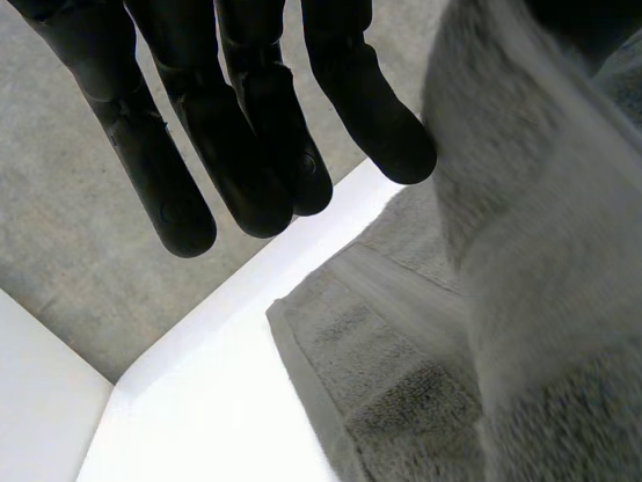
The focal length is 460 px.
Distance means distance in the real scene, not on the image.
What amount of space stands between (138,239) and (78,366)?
0.601 ft

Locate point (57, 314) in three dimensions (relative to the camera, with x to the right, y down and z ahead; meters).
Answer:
(-0.357, 0.100, 0.607)

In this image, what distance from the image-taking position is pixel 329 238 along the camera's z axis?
489 mm

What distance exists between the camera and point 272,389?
1.003ft

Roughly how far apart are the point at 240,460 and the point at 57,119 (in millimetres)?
499

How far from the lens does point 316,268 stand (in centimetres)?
43.5

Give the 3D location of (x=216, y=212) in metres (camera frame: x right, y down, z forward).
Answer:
(-0.145, -0.039, 0.629)

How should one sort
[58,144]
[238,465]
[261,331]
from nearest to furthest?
1. [238,465]
2. [261,331]
3. [58,144]

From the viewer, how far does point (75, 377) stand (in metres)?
0.57

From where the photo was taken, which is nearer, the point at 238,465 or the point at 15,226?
the point at 238,465

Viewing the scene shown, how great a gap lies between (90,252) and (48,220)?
0.214 feet

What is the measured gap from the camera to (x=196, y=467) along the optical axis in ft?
0.96

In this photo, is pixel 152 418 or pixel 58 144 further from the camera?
pixel 58 144

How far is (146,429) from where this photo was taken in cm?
40.4

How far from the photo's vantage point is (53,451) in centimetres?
45.2

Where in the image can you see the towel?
[546, 308]

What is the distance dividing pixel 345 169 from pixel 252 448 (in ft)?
1.52

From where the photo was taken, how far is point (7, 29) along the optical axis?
20.98 inches
